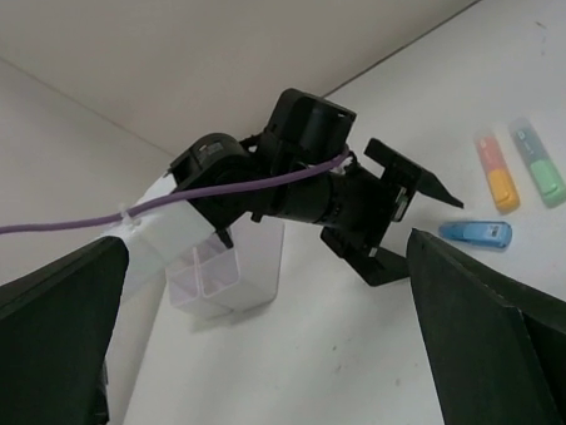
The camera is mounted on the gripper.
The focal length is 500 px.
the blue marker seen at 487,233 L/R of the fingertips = right
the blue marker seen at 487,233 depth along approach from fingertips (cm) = 20
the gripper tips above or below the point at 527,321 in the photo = above
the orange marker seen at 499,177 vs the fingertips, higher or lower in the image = higher
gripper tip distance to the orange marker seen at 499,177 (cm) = 45
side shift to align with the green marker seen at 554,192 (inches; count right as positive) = 11
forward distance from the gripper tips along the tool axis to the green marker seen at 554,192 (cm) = 21
